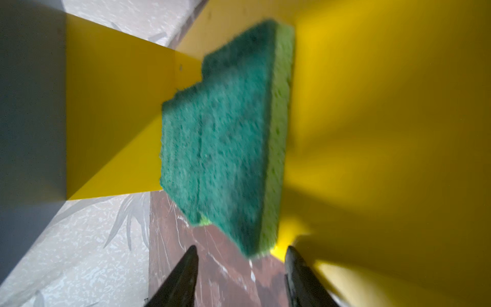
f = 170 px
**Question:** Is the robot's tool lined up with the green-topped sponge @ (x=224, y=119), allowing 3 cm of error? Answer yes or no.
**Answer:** No

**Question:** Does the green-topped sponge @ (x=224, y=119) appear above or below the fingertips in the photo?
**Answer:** The green-topped sponge @ (x=224, y=119) appears above the fingertips in the photo.

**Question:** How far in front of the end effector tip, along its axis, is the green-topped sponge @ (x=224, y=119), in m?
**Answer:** 0.05 m ahead.

